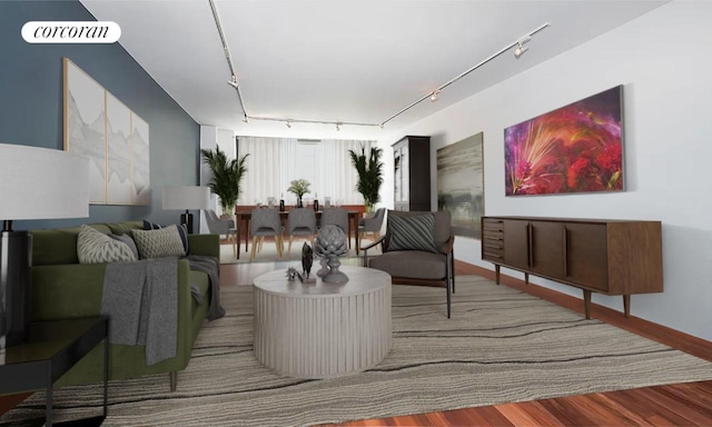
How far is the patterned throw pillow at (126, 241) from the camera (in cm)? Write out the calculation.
Opposite edges: (110, 234), (138, 259)
Physical size ≈ 27.3 cm
Apparent size = √((138 - 110)² + (259 - 234)²) = 38 px
Focal length ≈ 340 px
Distance = focal length × physical size / apparent size = 340 × 27.3 / 38 = 244.3 cm
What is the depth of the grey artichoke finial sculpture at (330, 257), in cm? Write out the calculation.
Opposite edges: (331, 224), (330, 283)
Physical size ≈ 38.8 cm
Apparent size = √((331 - 330)² + (283 - 224)²) = 59 px
Distance = focal length × physical size / apparent size = 340 × 38.8 / 59 = 223.6 cm
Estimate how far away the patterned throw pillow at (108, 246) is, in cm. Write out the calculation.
Opposite edges: (77, 255), (136, 255)
Physical size ≈ 32.3 cm
Apparent size = 136 - 77 = 59 px
Distance = focal length × physical size / apparent size = 340 × 32.3 / 59 = 186.1 cm
